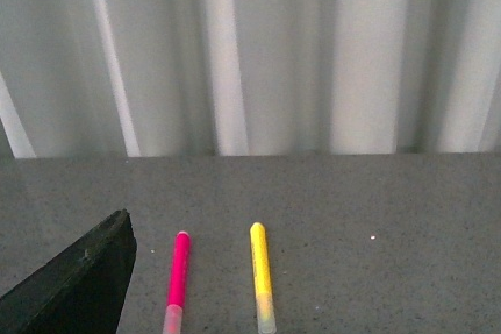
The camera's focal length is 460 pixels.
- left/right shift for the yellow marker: Left 26 mm.
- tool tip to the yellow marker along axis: 251 mm.
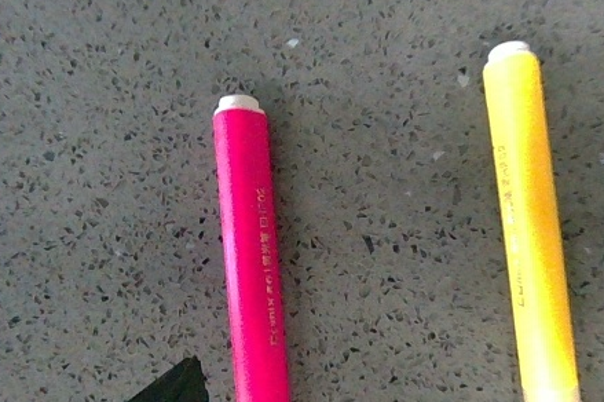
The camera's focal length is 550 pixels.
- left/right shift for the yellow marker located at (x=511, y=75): Right 28 mm.
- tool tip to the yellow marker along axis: 76 mm.
